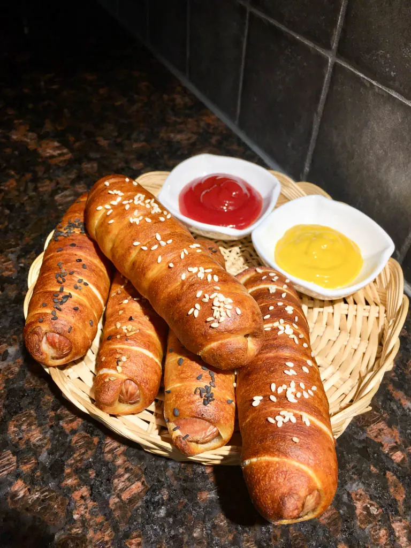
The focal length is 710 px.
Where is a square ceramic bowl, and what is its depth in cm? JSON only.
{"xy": [333, 219], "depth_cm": 51.2}
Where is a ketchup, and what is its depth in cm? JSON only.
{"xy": [221, 200], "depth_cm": 51.0}
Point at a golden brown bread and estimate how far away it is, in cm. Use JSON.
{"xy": [283, 410], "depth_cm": 39.2}
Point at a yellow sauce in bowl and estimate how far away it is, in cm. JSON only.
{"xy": [318, 255], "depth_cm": 47.9}
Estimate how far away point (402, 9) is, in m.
0.442
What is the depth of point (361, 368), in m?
0.447
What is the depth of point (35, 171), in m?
0.607
